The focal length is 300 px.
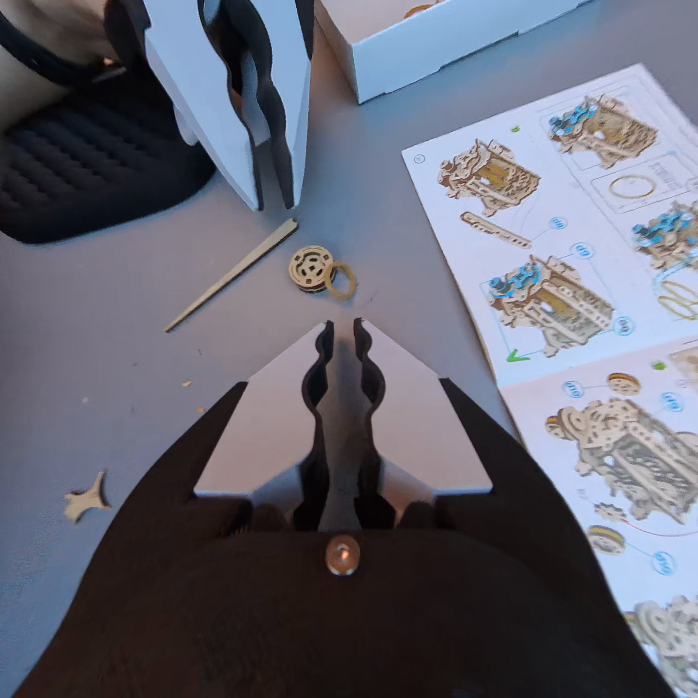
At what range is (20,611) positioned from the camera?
0.152 metres

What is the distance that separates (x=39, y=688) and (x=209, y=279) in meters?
0.179

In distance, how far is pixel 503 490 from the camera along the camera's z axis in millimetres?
64

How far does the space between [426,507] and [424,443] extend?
17 mm

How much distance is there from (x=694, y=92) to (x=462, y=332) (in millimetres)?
184

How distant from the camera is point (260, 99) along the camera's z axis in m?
0.137

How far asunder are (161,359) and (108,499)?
3.12 inches

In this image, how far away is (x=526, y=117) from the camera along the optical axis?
176mm

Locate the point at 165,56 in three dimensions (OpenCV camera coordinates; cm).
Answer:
(-6.7, -10.7, 10.8)

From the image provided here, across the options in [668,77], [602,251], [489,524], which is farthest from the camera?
[668,77]

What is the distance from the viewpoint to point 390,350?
11.0 cm

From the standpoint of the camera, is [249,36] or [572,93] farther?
[572,93]

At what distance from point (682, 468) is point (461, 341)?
0.321ft

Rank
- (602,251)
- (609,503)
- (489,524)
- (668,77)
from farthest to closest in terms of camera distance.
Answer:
(668,77)
(602,251)
(609,503)
(489,524)

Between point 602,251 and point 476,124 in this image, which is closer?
point 602,251

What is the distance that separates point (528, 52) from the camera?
0.616 ft

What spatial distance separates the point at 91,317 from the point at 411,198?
0.220 m

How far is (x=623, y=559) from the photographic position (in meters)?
0.117

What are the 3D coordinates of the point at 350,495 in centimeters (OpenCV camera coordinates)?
(0.1, 7.0, 14.2)

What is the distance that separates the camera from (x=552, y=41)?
7.35 inches

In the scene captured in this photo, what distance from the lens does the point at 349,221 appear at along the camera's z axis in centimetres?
18.0

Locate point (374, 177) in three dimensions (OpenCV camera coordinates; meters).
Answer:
(0.016, -0.107, 0.185)

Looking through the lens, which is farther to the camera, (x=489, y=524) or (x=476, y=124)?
(x=476, y=124)
